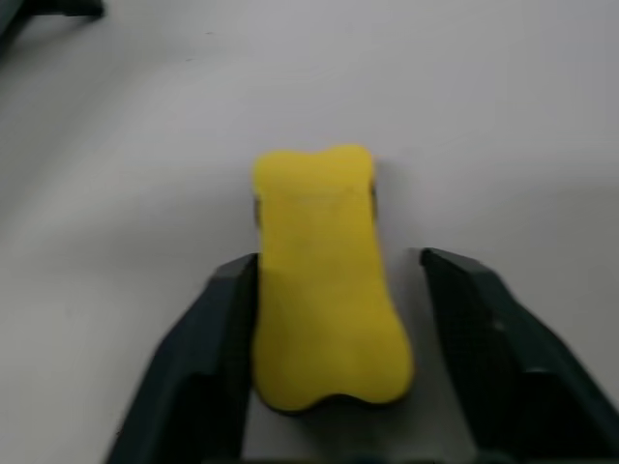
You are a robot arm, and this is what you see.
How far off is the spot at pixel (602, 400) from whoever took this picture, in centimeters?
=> 6.0
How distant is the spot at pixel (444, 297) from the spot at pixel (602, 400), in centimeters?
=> 3.5
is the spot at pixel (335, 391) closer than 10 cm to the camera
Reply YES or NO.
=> YES
